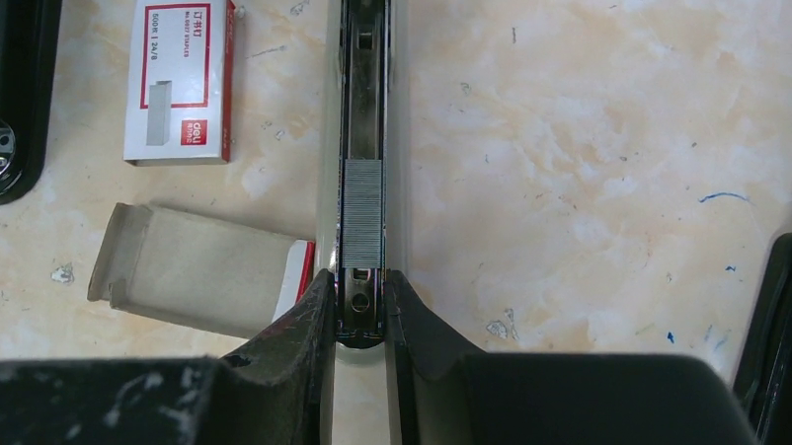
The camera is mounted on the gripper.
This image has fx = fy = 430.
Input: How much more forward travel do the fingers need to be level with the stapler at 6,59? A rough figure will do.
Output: 82 mm.
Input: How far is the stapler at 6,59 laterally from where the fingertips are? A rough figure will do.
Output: Left by 148 mm.
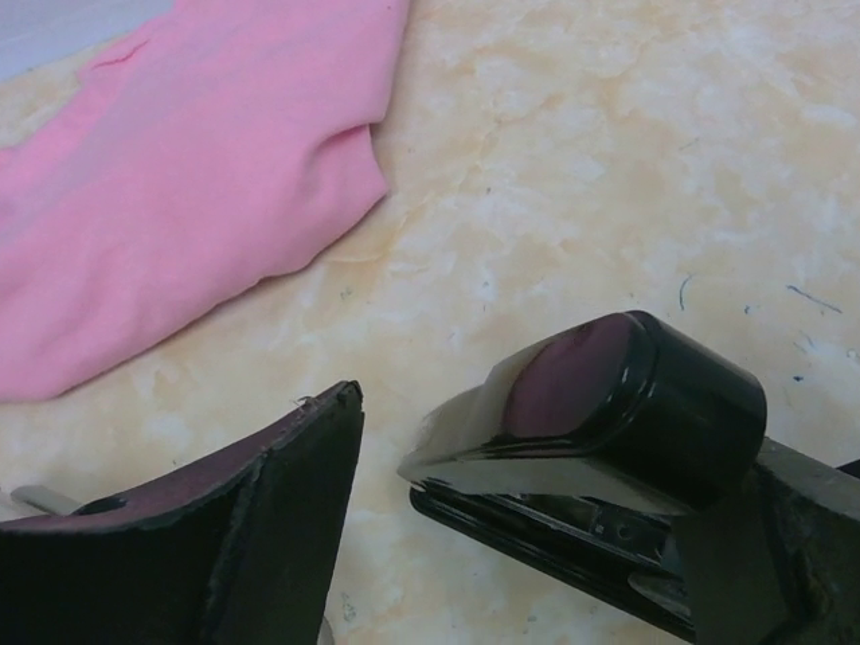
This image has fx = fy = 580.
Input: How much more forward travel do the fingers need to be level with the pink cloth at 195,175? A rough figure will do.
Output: 132 mm.
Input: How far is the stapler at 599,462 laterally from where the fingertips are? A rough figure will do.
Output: Right by 15 mm.
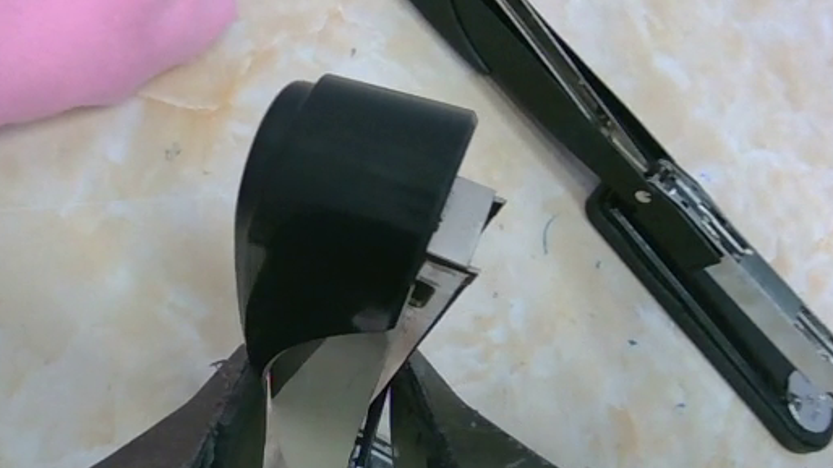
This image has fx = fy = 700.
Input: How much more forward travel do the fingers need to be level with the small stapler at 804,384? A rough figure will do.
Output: 82 mm.
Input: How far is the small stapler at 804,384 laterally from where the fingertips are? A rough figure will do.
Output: Right by 215 mm.
